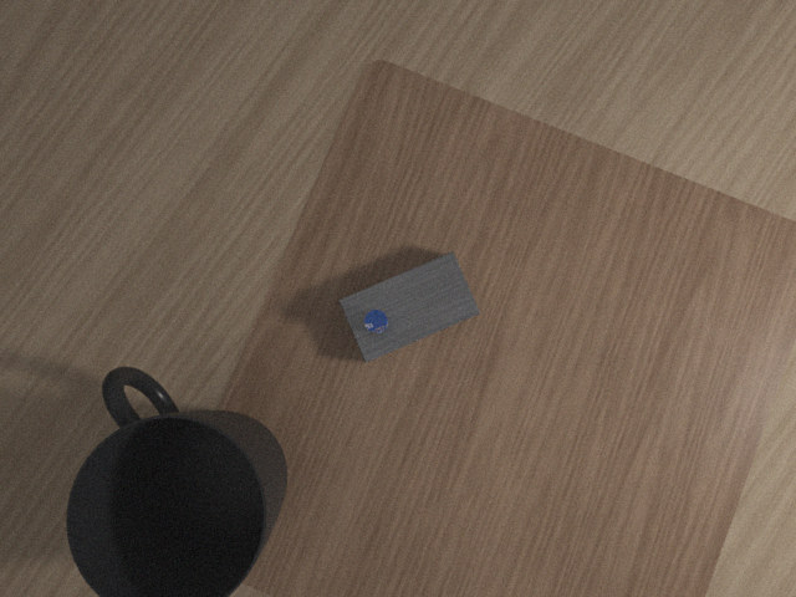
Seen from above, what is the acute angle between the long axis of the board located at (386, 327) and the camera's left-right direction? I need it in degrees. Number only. 23
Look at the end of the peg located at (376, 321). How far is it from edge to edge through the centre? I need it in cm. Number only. 1.3
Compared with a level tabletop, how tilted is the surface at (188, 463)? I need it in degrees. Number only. 0
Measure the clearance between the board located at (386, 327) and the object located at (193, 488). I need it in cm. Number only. 6.8
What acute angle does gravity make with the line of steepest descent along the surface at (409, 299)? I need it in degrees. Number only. 90
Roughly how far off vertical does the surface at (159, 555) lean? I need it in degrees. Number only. 5
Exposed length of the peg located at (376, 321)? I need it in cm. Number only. 1.3
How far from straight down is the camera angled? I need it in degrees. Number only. 5
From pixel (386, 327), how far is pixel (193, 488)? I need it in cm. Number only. 14.8
